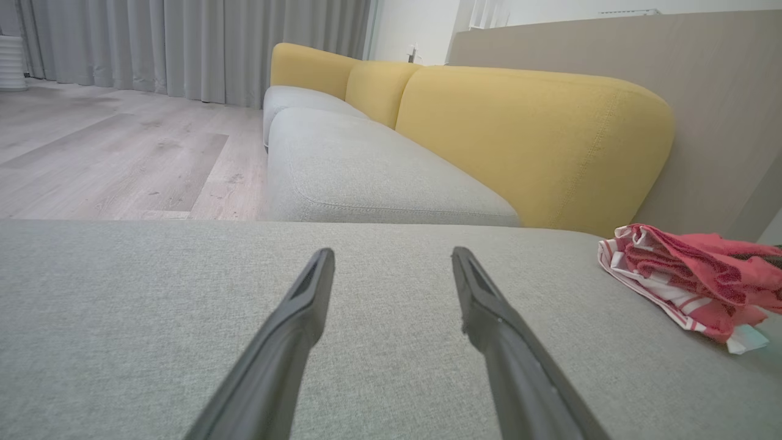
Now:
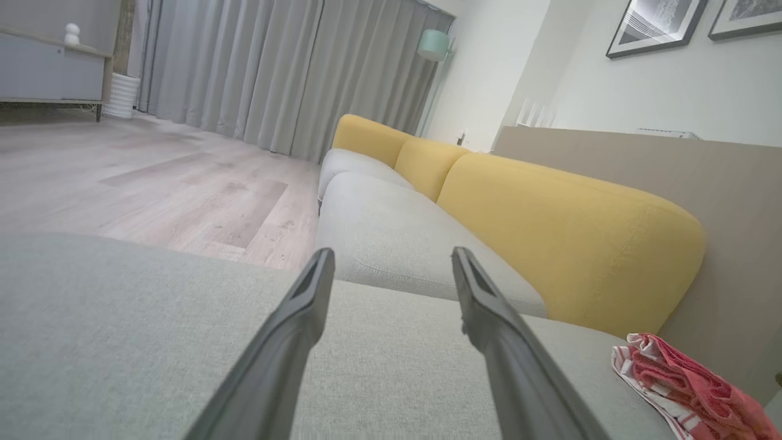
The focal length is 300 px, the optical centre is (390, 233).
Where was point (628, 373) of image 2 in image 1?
[619, 265]
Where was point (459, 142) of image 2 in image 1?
[411, 58]
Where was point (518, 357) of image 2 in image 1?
on the gripper
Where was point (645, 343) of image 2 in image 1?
[638, 235]
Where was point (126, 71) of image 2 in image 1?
[1, 30]
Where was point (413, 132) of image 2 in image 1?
[359, 55]
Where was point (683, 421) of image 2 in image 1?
[682, 305]
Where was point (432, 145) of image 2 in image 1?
[381, 66]
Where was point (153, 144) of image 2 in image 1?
[59, 113]
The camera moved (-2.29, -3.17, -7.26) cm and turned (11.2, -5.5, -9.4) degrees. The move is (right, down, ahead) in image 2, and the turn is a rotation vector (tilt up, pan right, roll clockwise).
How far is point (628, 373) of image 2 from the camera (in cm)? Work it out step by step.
In image 1: (619, 265)
Lens distortion: too large to triangulate
Estimated depth ≈ 41.4 cm
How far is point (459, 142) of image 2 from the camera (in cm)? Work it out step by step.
In image 1: (411, 58)
Lens distortion: small
Without the rotation = (411, 58) rotated by (-11.2, 5.5, 9.4) degrees = (459, 135)
Shift in y = 135 - 142 = -7 px, too small to triangulate
Estimated depth ≈ 234.1 cm
